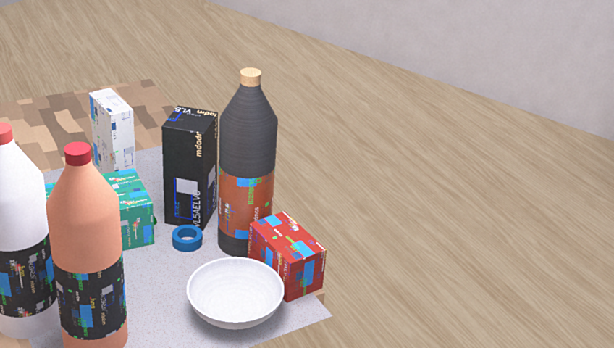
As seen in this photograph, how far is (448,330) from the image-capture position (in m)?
2.500

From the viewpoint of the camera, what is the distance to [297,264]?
3.795ft

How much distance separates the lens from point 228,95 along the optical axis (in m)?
3.731

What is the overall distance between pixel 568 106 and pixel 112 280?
310.1cm

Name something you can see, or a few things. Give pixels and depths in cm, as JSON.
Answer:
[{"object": "bowl", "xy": [234, 292], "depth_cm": 119.3}]

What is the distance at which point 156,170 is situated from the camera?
4.804 feet

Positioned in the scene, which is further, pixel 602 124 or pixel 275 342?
pixel 602 124

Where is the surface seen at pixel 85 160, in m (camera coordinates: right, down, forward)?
(-0.262, -0.016, 0.928)

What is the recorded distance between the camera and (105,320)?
1032 millimetres

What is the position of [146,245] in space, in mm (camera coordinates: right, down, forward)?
(-261, 116, 1276)

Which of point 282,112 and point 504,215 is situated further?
point 282,112

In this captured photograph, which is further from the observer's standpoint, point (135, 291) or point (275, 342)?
point (275, 342)

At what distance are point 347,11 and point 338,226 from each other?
1653 millimetres

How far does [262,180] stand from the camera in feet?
3.925

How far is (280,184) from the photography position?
10.262ft

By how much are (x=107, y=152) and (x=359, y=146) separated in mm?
2172

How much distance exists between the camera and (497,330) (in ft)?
8.265

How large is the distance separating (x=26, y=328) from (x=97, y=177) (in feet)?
0.916
